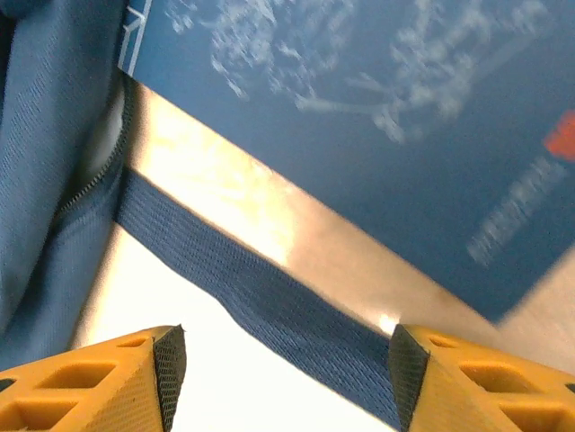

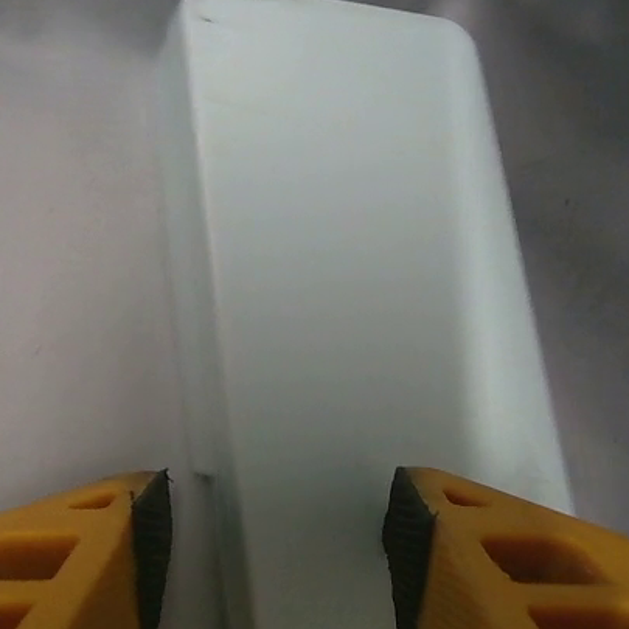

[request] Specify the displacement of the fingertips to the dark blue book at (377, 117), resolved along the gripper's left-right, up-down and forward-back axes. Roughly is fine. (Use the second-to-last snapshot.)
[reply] 0.02 metres right, 0.06 metres up and 0.01 metres forward to get there.
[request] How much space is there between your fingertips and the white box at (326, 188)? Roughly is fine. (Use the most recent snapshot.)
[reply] About 0.05 metres straight-line.
